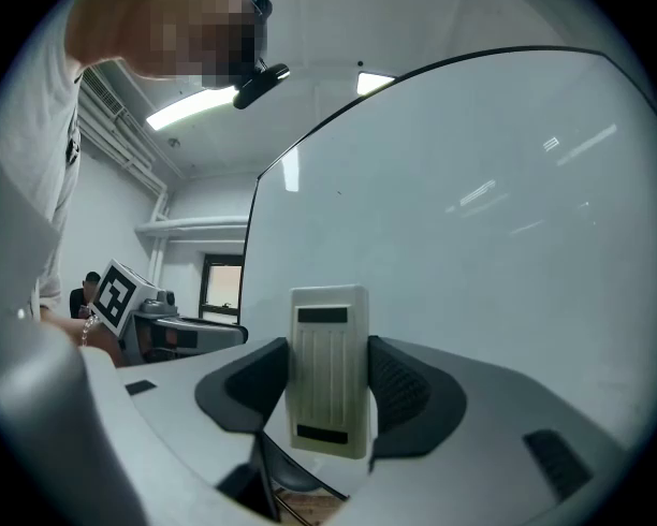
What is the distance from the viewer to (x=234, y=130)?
1648 mm

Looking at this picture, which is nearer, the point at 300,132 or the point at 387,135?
the point at 387,135

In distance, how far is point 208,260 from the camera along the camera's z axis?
7.857ft

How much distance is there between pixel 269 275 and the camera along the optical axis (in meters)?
0.398

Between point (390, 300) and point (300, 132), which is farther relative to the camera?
point (300, 132)

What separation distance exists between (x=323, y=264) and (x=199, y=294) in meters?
2.948

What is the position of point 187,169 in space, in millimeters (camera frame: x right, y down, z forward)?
(-2612, -1739, 2160)

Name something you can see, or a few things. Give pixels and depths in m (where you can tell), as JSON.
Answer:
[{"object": "whiteboard", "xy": [495, 222]}, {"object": "eraser", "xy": [329, 358], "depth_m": 0.085}]

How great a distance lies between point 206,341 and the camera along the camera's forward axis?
0.136 metres

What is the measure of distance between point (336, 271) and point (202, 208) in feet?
9.692

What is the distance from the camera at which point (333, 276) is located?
26.7cm

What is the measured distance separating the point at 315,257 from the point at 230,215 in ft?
8.107

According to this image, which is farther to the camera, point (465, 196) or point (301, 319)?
point (465, 196)

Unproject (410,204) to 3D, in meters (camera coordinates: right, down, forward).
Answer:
(0.112, -0.079, 0.200)

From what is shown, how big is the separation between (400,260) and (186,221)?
2.535 m

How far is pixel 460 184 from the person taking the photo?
159 mm

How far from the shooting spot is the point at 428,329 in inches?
6.49

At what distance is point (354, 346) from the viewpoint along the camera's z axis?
8.4 centimetres
